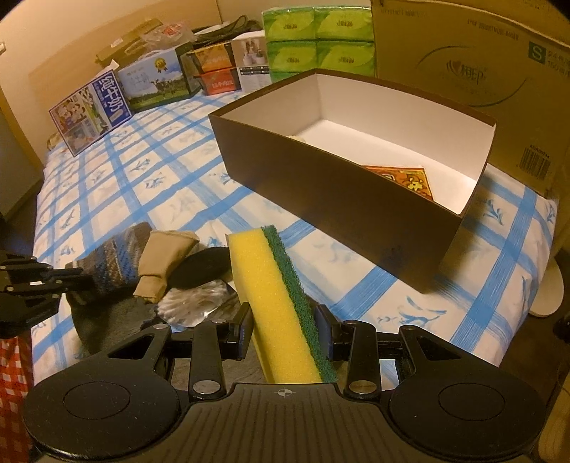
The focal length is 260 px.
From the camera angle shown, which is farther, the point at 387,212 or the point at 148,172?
the point at 148,172

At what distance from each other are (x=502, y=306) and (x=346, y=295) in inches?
7.38

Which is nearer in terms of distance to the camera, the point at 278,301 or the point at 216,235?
the point at 278,301

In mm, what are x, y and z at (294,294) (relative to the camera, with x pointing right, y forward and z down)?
(5, 136, 25)

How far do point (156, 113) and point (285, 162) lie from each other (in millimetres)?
745

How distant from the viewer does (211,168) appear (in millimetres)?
456

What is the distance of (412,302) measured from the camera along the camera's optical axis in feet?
0.827

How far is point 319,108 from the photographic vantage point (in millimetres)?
488

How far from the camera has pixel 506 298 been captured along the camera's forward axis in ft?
0.731

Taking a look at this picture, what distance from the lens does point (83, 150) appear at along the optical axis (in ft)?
2.408

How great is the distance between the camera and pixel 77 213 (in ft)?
1.528

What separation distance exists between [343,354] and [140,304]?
270mm

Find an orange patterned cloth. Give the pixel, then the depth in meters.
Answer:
(406,177), 0.363 meters

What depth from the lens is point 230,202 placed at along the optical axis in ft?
1.275

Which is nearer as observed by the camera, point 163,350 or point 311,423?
point 311,423

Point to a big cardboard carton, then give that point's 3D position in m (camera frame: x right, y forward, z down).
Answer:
(480, 71), at (0.312, 0.266, -0.278)

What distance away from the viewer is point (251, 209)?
0.371 metres

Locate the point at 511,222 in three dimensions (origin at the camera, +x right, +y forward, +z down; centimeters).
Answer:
(33.1, 28.2, -3.5)

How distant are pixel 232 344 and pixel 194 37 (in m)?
1.539
